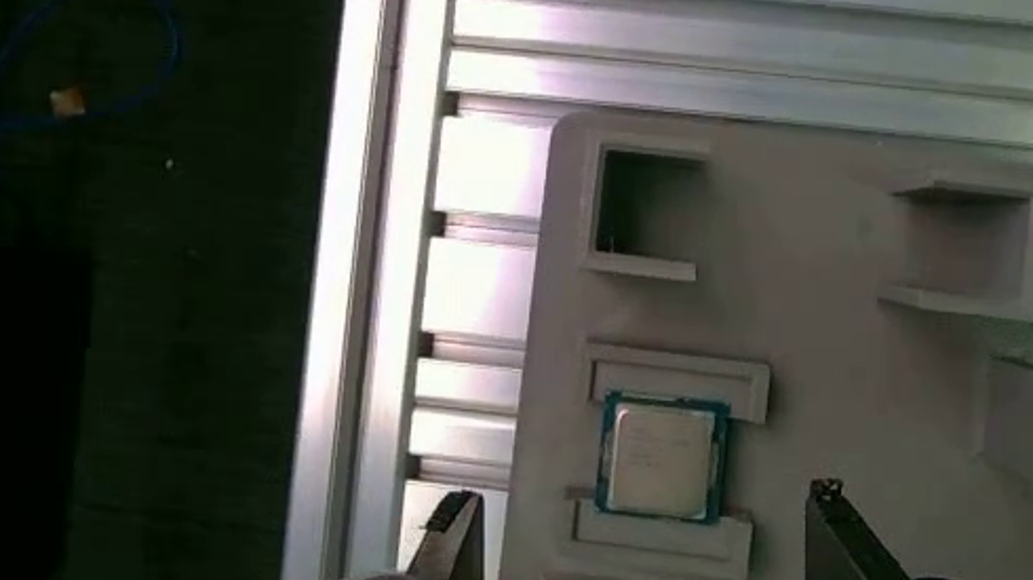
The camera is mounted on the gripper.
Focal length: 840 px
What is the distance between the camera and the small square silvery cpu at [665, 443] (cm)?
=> Roughly 24.8 cm.
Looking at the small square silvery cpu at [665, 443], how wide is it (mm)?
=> Roughly 37 mm.
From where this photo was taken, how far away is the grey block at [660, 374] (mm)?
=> Roughly 254 mm.
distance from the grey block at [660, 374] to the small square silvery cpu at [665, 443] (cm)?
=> Roughly 2.0 cm.
